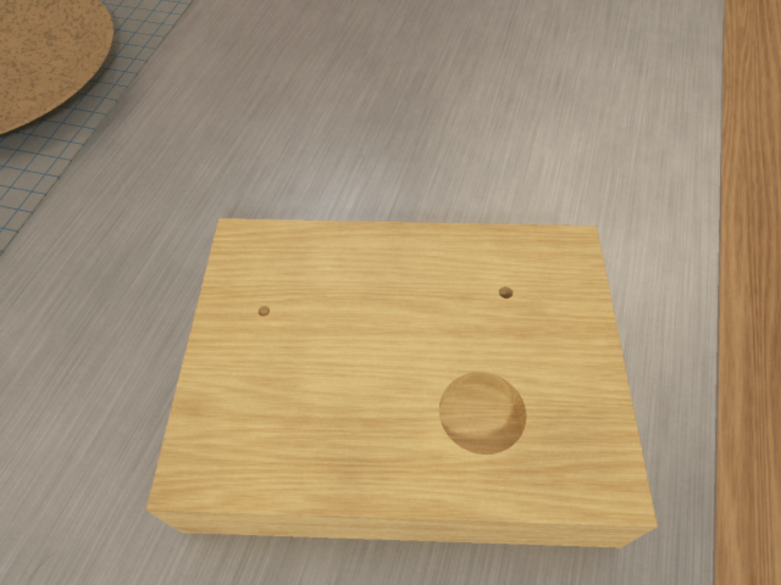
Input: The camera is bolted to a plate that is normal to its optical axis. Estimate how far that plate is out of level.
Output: approximately 33°
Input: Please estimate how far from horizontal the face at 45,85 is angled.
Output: approximately 0°
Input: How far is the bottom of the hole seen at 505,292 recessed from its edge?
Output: approximately 0.3 inches
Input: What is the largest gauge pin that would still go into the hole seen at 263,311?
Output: approximately 0.2 inches
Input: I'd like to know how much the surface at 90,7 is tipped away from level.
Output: approximately 30°
